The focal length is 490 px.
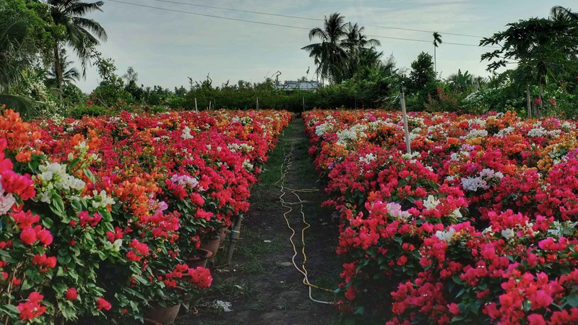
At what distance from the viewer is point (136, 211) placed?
325cm

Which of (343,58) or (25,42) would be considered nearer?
(25,42)

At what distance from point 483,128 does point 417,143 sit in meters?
2.01

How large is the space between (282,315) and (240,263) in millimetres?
1368

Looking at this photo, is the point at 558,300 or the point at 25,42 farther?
the point at 25,42

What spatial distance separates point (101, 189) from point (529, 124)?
714 cm

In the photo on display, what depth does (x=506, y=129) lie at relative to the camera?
774cm

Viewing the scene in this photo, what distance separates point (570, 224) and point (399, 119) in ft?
32.4

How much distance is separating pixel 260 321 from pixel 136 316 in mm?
1260

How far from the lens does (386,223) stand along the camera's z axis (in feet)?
10.7

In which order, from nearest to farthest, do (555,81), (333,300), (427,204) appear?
(427,204) → (333,300) → (555,81)

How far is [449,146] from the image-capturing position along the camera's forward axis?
669cm

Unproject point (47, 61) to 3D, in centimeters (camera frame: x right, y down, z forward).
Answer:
(-1360, -567, 2780)

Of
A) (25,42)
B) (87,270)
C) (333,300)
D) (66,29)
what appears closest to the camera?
(87,270)

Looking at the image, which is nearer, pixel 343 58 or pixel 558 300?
pixel 558 300

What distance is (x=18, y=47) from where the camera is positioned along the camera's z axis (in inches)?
748

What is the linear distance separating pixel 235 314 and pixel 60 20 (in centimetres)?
2995

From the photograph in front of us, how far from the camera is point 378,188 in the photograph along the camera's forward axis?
5.13 m

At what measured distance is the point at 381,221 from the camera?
3.23 meters

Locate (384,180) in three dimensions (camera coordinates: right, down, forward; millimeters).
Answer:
(956, 177, 4934)

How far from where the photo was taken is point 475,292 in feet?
7.38

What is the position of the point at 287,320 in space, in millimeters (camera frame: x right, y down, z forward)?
(-15, 1313, 4109)

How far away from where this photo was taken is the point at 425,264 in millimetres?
2572
